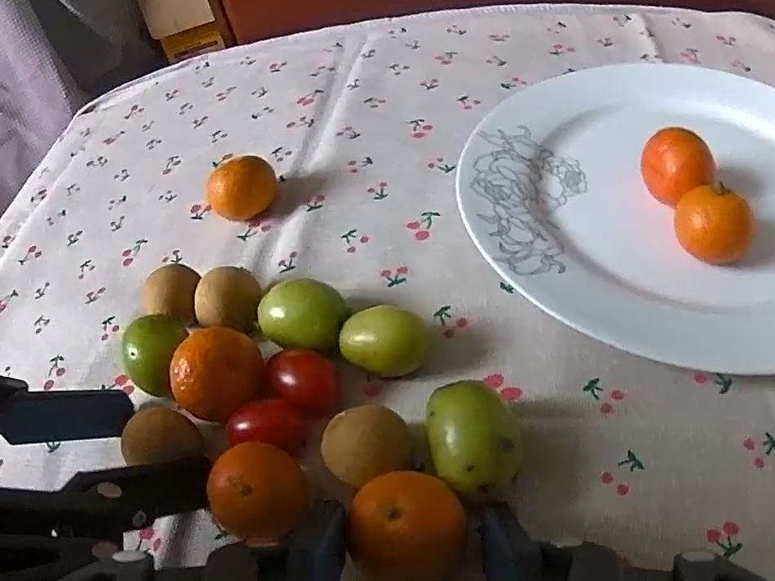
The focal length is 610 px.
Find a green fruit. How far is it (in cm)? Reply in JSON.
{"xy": [475, 441], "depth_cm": 16.4}
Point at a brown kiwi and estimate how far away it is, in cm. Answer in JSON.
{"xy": [366, 441], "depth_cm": 17.1}
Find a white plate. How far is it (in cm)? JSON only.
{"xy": [557, 204], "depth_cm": 24.2}
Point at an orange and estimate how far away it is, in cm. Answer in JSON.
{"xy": [402, 522], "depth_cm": 15.1}
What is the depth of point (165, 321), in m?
0.22
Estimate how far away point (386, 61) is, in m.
0.35
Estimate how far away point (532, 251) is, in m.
0.22
